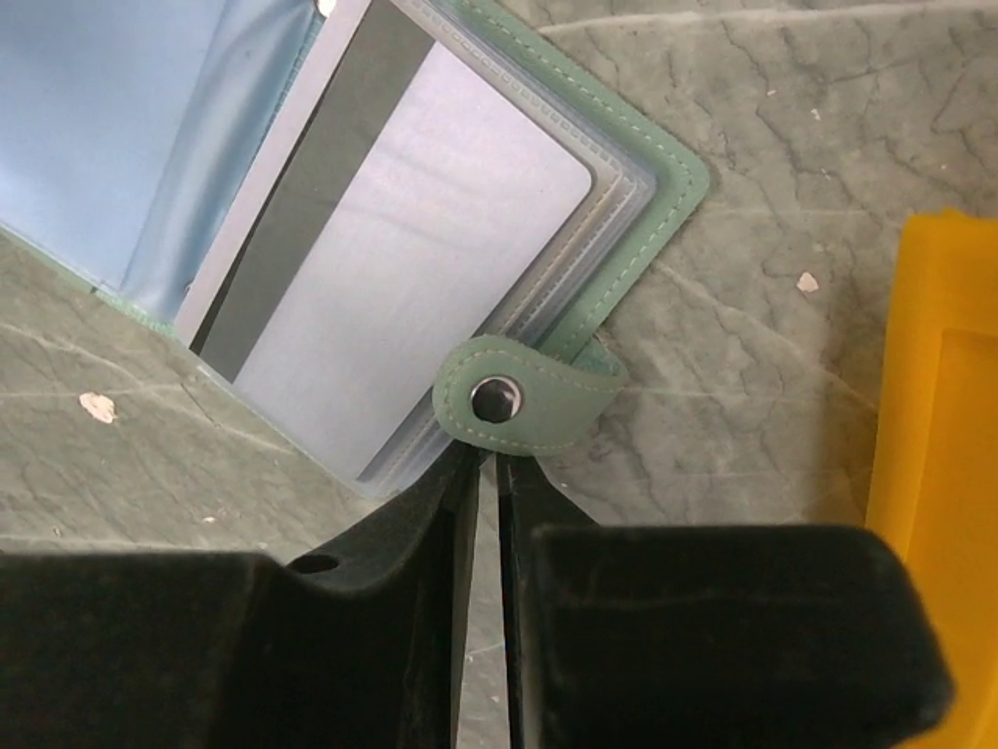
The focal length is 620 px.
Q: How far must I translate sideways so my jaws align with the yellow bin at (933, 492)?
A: Right 0.075 meters.
